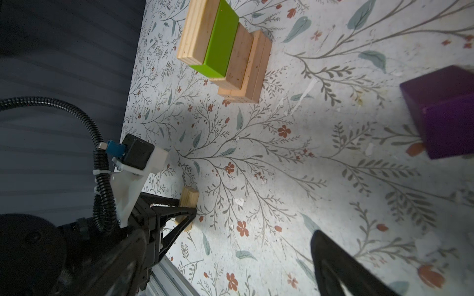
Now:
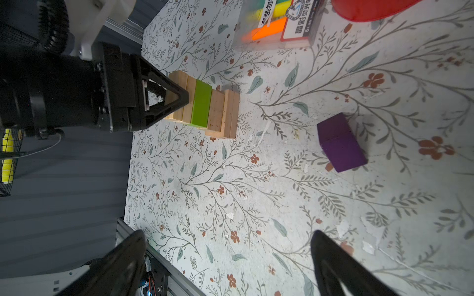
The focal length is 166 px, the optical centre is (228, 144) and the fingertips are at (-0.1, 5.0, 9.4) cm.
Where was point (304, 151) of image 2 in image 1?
[370, 124]
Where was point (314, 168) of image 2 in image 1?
[384, 150]
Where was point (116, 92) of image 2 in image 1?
out of view
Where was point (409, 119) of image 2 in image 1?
out of view
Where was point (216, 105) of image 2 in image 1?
[241, 48]
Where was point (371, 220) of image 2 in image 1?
out of view
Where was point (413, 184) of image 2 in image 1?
out of view
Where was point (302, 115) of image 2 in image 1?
[373, 70]
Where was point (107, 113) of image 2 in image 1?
out of view
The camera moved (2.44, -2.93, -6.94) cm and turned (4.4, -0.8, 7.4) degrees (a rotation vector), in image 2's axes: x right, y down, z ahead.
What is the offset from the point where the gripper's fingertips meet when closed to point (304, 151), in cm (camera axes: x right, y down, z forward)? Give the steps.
In image 1: (370, 124)
Lens distortion: small
Without the rotation = (370, 124) rotated by (-4.4, 0.8, -7.4) degrees = (370, 118)
Disparity in x = 370 - 304 = 66 px
Pixels from centre = 370 - 228 = 142 px
Depth = (focal length × move right - pixels from centre × move ahead) / disparity = (166 × 2.44 - 142 × (-6.94)) / 66 = (405.04 - (-985.48)) / 66 = 1390.52 / 66 = 21.1 cm
Right of the camera = (x - centre x) × depth / focal length = (304 - 228) × 21.1 / 166 = 9.7 cm
Down from the camera = (y - centre y) × depth / focal length = (151 - 144) × 21.1 / 166 = 0.9 cm
From the fingertips = (right, down, depth) - fingertips = (9.7, 0.9, 21.1) - (-0.1, 5.0, 9.4) = (9.8, -4.1, 11.7) cm
Between the fingers? no
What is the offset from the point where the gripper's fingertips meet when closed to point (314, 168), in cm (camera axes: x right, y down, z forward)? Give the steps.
In image 1: (384, 150)
Lens distortion: small
Without the rotation = (384, 150) rotated by (-4.4, 0.8, -7.4) degrees = (389, 142)
Disparity in x = 389 - 314 = 75 px
Pixels from centre = 389 - 228 = 161 px
Depth = (focal length × move right - pixels from centre × move ahead) / disparity = (166 × 2.44 - 161 × (-6.94)) / 75 = (405.04 - (-1117.34)) / 75 = 1522.38 / 75 = 20.3 cm
Right of the camera = (x - centre x) × depth / focal length = (314 - 228) × 20.3 / 166 = 10.5 cm
Down from the camera = (y - centre y) × depth / focal length = (168 - 144) × 20.3 / 166 = 2.9 cm
From the fingertips = (right, down, depth) - fingertips = (10.5, 2.9, 20.3) - (-0.1, 5.0, 9.4) = (10.6, -2.1, 10.9) cm
Between the fingers? no
